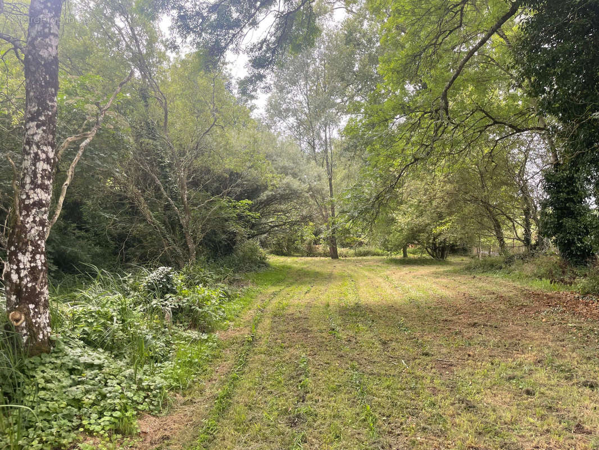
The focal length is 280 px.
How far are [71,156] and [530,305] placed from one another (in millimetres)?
10728

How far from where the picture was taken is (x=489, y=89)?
793cm

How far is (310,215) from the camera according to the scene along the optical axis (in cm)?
1461

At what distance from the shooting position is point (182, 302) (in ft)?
16.7

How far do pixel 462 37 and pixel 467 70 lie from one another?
3.81 ft

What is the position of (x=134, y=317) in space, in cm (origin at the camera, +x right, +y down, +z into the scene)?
(-231, 129, 391)

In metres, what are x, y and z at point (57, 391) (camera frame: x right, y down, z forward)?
(-2.14, 1.46, 2.46)

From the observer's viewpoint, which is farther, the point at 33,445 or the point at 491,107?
the point at 491,107

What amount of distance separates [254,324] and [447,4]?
23.8ft

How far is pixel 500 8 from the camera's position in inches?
220

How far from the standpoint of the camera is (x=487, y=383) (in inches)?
123

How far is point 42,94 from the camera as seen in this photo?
2.82m

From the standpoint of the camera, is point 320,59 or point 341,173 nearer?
point 320,59

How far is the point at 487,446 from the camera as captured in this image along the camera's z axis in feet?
7.28

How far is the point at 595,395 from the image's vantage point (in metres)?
2.78

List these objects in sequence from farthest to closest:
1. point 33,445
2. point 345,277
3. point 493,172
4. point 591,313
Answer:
point 345,277 → point 493,172 → point 591,313 → point 33,445

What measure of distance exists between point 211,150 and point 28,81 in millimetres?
6784

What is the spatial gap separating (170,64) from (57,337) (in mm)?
8539

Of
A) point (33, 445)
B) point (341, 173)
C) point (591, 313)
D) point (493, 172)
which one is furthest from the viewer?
point (341, 173)

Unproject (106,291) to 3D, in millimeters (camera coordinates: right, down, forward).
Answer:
(-3060, 1047, 4434)

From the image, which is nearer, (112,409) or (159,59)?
(112,409)

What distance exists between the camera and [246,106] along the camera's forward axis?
1070 cm

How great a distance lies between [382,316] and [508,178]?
875 centimetres
